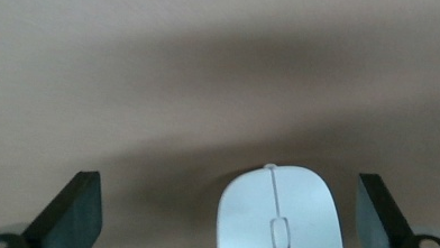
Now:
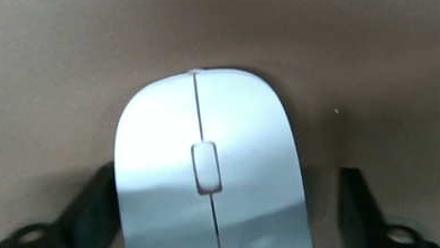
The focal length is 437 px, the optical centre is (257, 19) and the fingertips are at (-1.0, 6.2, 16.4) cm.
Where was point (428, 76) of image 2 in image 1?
[424, 169]
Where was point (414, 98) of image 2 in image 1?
[414, 183]
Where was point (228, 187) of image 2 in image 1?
out of view
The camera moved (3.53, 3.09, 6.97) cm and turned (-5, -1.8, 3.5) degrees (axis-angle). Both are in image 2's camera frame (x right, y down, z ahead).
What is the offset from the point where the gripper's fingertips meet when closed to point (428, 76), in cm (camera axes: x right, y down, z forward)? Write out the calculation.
Match in image 1: (424, 169)
Lens distortion: small
Without the rotation = (424, 169) rotated by (5, 1.8, -3.5) degrees = (443, 119)
Parallax in y = 119 - 76 = 43 px
Pixels from centre = 119 - 19 = 100 px
Depth = (focal length * move down - pixels from centre * move ahead) / parallax = (437 * 3.09 - 100 * 6.97) / 43 = (1350.33 - 697) / 43 = 653.33 / 43 = 15.2 cm
Right of the camera = (x - centre x) * depth / focal length = (428 - 257) * 15.2 / 437 = 5.9 cm
Down from the camera = (y - centre y) * depth / focal length = (76 - 19) * 15.2 / 437 = 2.0 cm
From the fingertips = (right, down, depth) - fingertips = (5.9, 2.0, 15.2) - (-1.0, 6.2, 16.4) = (6.9, -4.2, -1.2) cm
Would closing now pinch that exact spot? no
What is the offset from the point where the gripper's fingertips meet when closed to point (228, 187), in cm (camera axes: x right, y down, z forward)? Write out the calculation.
Match in image 1: out of view, so can't triangulate
Depth: about 13.2 cm
Right of the camera = (x - centre x) * depth / focal length = (228 - 257) * 13.2 / 437 = -0.9 cm
Down from the camera = (y - centre y) * depth / focal length = (187 - 19) * 13.2 / 437 = 5.1 cm
From the fingertips = (right, down, depth) - fingertips = (-0.9, 5.1, 13.2) - (-1.0, 6.2, 16.4) = (0.1, -1.1, -3.2) cm
Would closing now pinch that exact spot? maybe
